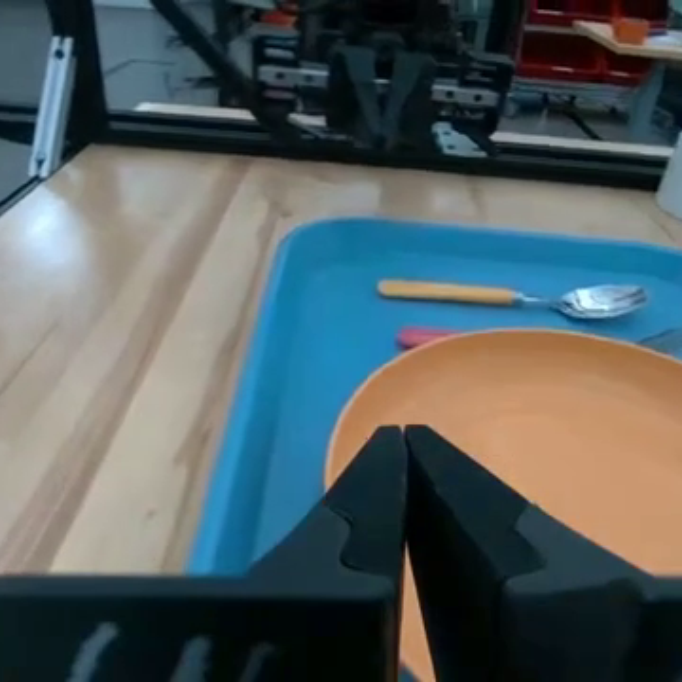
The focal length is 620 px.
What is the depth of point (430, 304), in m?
0.427
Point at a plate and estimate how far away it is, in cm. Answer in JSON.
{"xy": [650, 453], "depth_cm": 31.5}
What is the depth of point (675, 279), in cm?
47.5
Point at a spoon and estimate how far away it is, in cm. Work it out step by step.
Position in the image: (605, 302)
Edges: (394, 298), (646, 302)
Size in pixels = √((646 − 394)² + (302 − 298)²) = 252 px
Real size ≈ 17.3 cm
Distance = focal length × real size ÷ size in pixels = 620 × 17.3 ÷ 252 = 42.6 cm
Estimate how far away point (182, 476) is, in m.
0.283
